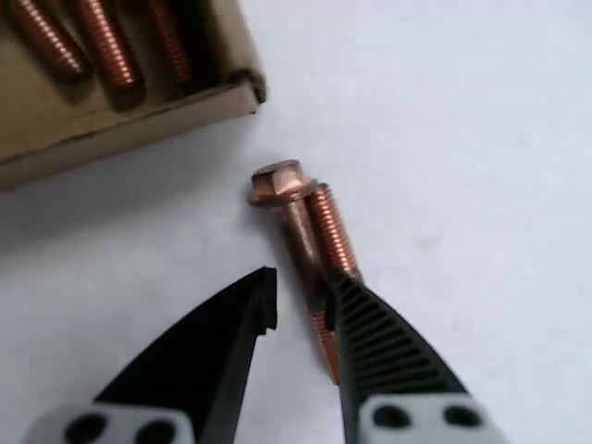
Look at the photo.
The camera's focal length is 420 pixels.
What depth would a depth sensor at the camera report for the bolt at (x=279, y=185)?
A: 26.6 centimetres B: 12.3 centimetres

B

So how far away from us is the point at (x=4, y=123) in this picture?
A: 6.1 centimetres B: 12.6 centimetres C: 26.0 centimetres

B

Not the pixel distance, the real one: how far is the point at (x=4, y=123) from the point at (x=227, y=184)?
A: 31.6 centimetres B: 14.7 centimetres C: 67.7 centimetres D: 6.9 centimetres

D

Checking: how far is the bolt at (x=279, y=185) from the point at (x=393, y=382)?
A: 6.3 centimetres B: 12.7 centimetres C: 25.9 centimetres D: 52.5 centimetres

A

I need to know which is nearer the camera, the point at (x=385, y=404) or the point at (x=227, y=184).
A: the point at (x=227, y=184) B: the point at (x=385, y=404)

B

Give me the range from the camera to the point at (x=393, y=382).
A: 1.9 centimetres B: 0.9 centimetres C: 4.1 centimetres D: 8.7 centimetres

D

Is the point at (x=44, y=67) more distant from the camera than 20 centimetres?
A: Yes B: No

B

